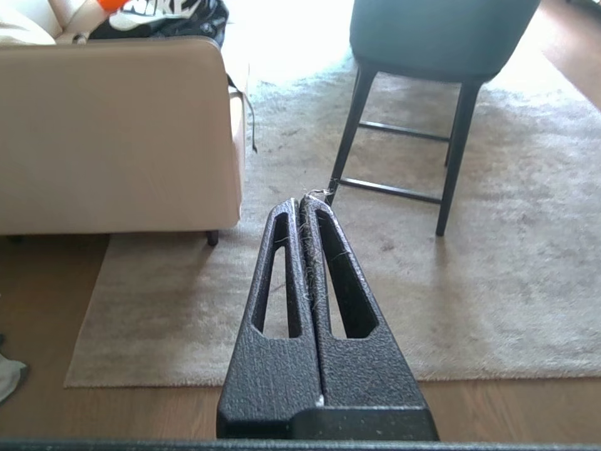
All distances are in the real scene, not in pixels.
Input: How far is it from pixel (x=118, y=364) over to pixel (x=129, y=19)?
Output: Straight line: 0.955 metres.
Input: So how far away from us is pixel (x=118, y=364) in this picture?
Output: Close to 0.991 metres.
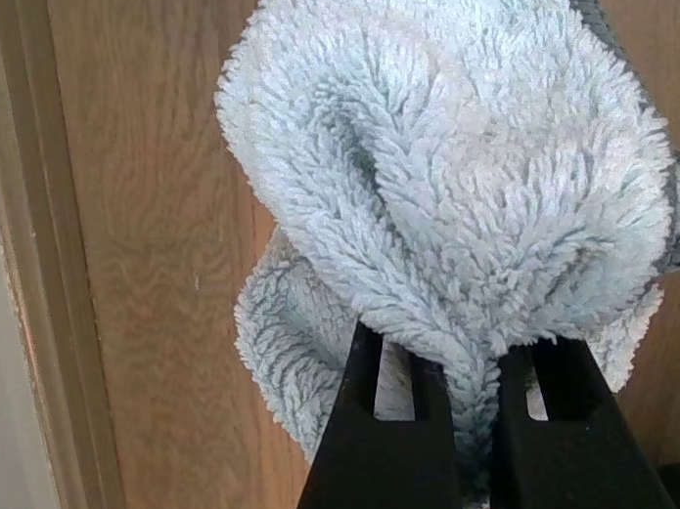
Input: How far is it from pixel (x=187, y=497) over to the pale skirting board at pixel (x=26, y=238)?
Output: Straight line: 0.309 metres.
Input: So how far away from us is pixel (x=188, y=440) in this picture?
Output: Close to 0.600 metres.
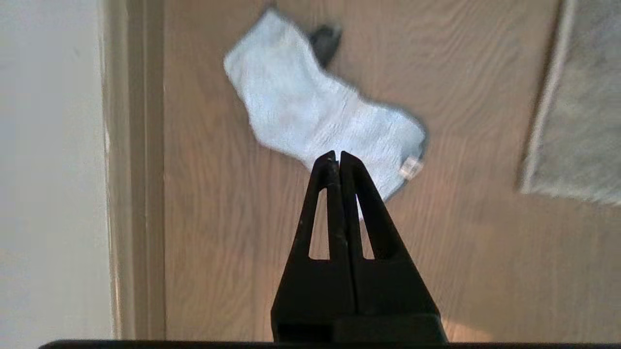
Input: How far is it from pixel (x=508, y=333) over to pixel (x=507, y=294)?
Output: Straight line: 0.052 metres.
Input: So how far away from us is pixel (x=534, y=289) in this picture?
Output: Close to 0.358 metres.
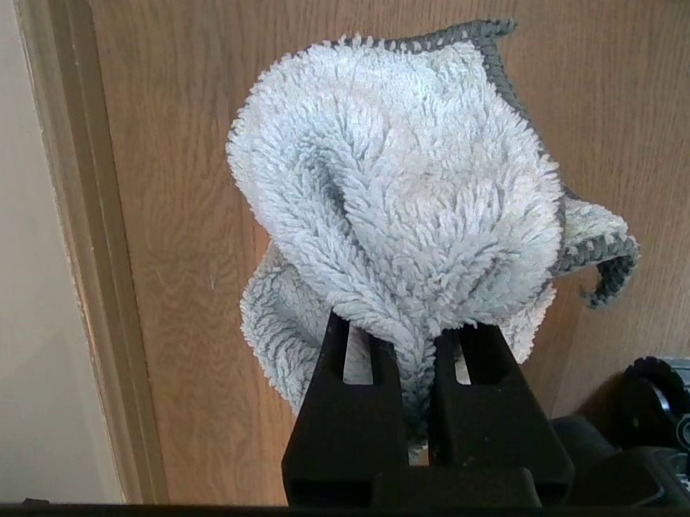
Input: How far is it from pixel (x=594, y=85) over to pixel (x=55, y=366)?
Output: Straight line: 0.553 metres.
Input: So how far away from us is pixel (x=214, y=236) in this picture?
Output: Close to 0.499 metres.
